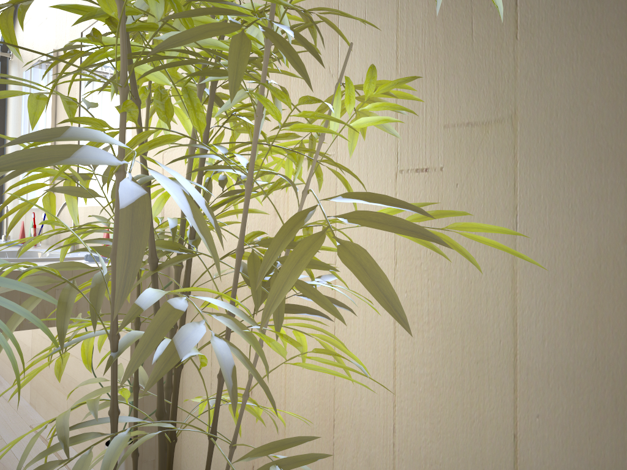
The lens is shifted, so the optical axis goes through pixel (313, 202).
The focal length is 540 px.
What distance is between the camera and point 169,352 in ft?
1.51

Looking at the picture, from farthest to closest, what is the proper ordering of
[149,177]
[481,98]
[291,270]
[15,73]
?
[15,73]
[481,98]
[149,177]
[291,270]

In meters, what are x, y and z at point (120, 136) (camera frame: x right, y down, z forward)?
(-0.21, -0.07, 0.58)

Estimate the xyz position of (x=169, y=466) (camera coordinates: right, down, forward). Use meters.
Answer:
(-0.20, 0.36, 0.75)

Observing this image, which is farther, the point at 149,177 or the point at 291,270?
the point at 149,177

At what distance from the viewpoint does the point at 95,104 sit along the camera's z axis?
0.69 metres

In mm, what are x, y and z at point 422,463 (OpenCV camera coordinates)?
(211, 508, 1054)

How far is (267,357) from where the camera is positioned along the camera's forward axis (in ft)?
4.73

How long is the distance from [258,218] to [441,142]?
0.62 m

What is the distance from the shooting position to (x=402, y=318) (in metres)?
0.44

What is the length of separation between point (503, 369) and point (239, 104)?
64 cm

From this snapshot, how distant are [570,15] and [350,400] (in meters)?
0.88

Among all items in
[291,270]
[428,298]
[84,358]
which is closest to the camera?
[291,270]

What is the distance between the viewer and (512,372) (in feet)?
3.02

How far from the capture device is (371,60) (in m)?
1.19

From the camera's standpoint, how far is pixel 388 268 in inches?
44.7

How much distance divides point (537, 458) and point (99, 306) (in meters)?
0.73

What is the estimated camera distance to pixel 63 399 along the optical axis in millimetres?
2292

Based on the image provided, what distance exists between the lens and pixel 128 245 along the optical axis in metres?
0.34

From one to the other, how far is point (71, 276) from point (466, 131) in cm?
128

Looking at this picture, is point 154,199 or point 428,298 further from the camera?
point 154,199

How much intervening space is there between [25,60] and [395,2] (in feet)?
10.4

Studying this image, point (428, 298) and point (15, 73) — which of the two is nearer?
point (428, 298)
